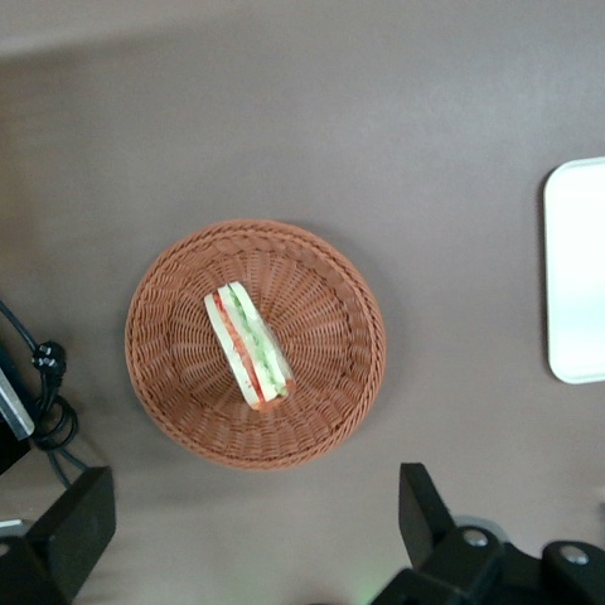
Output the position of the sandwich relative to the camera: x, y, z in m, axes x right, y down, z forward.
(-0.074, 0.036, 0.512)
